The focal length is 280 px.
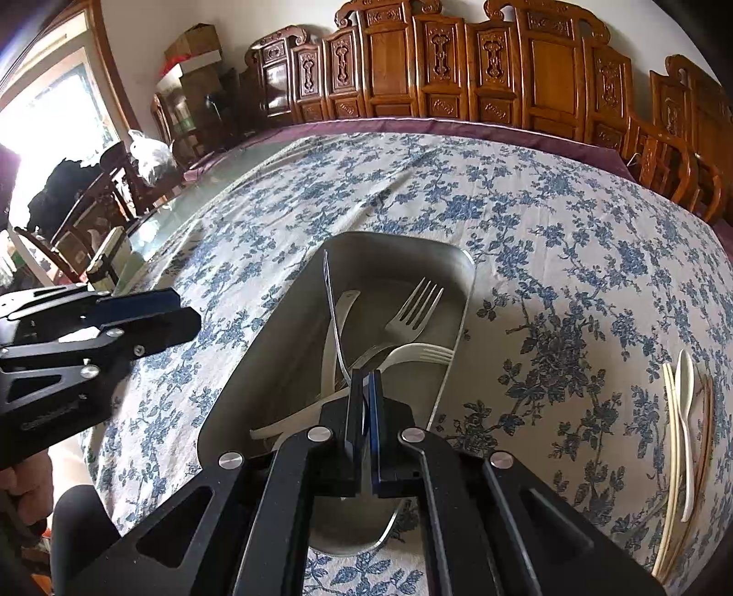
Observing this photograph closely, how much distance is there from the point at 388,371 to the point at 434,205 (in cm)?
22.7

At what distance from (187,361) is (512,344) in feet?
0.99

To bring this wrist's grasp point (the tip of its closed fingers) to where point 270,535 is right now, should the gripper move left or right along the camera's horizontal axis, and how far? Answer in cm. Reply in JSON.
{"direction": "left", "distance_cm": 2.1}

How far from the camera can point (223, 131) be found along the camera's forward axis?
1298 millimetres

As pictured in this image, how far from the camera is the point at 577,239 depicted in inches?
9.94

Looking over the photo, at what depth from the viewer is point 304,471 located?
0.06m

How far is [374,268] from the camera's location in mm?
245

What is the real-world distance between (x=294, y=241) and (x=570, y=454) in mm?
349

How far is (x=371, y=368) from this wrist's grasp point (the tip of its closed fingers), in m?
0.07

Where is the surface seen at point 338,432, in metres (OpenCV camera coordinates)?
(-0.008, 0.039, 0.083)

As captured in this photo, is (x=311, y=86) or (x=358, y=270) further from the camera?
(x=311, y=86)

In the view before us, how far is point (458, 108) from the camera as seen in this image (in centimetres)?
90.3

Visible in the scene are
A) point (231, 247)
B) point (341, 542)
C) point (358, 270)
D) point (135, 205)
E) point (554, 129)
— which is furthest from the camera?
point (135, 205)

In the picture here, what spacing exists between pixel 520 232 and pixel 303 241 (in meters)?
0.25

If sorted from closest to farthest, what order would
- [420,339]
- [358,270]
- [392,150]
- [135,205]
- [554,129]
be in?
[420,339] → [358,270] → [392,150] → [554,129] → [135,205]

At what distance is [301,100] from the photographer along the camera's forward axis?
3.950 ft

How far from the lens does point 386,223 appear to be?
319mm

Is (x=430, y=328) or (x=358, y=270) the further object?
(x=358, y=270)

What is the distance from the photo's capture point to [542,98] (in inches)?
26.94

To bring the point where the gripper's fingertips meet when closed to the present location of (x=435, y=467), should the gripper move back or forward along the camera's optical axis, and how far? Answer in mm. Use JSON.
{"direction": "back", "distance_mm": 64}

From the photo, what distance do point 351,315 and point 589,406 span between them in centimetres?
21.0

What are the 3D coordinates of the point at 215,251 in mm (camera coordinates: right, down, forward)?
(-218, -84, 364)

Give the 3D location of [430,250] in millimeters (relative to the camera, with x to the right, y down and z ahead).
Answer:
(50, -45, 207)

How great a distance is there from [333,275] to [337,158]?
36.3 centimetres

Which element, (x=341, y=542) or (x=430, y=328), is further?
(x=430, y=328)

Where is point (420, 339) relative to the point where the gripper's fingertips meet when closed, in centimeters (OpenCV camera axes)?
(4.2, -1.4, 8.5)

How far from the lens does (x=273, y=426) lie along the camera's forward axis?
178mm
